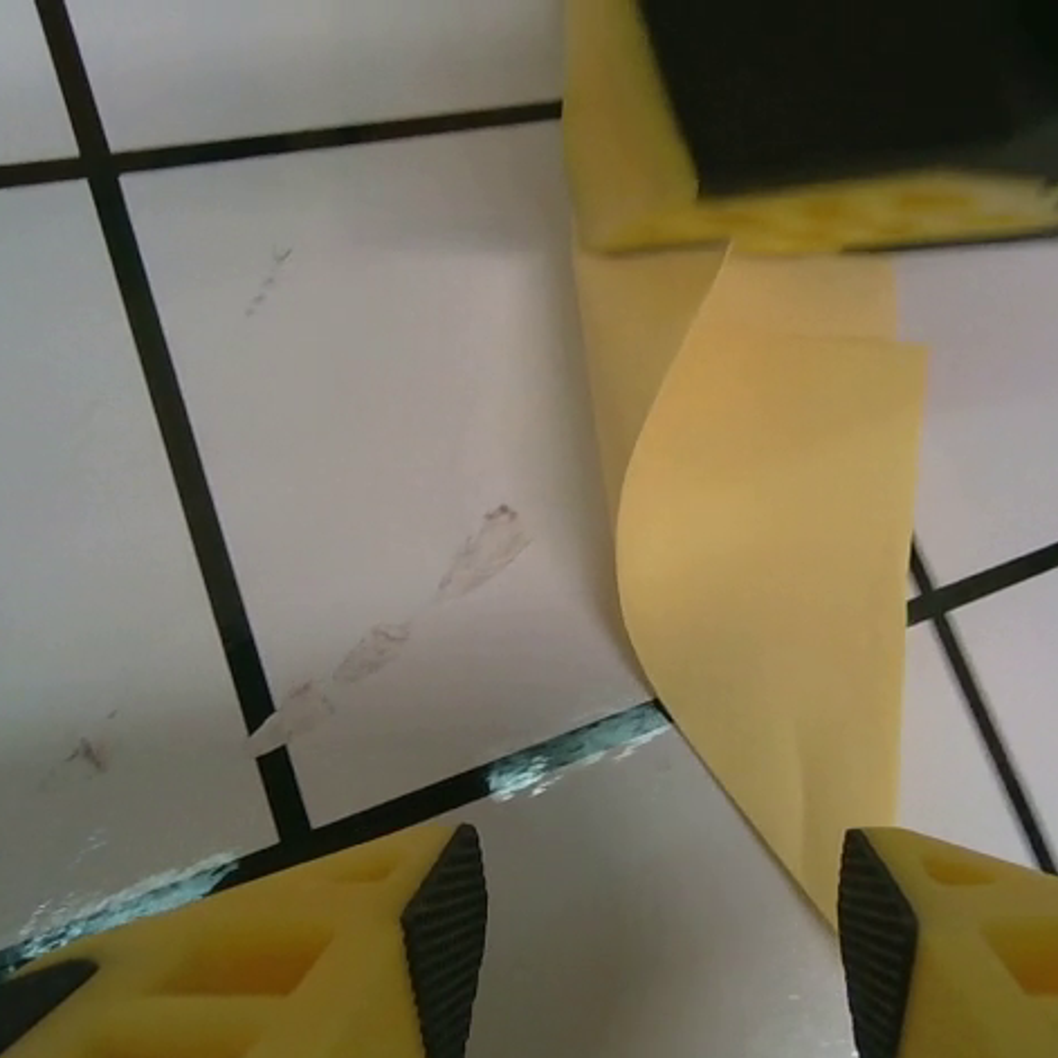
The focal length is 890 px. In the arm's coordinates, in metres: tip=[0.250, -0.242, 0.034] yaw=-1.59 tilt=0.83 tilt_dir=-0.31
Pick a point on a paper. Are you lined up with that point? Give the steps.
Paper: at (755, 387)
Where the gripper would land if it went straight down: (599, 861)
Offset right in the image ≈ 0.024 m
Offset up in the image ≈ 0.072 m
Image right, in the arm's axes = (cos(yaw), sin(yaw)) = (cos(-1.59), sin(-1.59)) = (-0.019, -1.000)
Image up, in the arm's axes = (-sin(yaw), cos(yaw)) = (1.000, -0.019)
Move = offset right * image right + offset up * image up = 0.024 * (-0.019, -1.000) + 0.072 * (1.000, -0.019) = (0.072, -0.025) m
Goal = tip + move = (0.250, -0.242) + (0.072, -0.025) = (0.322, -0.267) m
Length of the move = sqrt(0.072^2 + (-0.025)^2) = 0.076 m
Lined up (within 0.02 m)? 0.076 >= 0.02, so no
